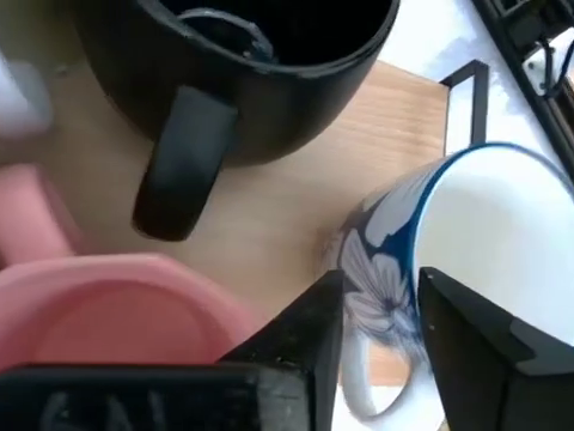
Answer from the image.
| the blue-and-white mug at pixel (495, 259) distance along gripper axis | 5.1cm. |
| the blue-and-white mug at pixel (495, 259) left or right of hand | Right. |
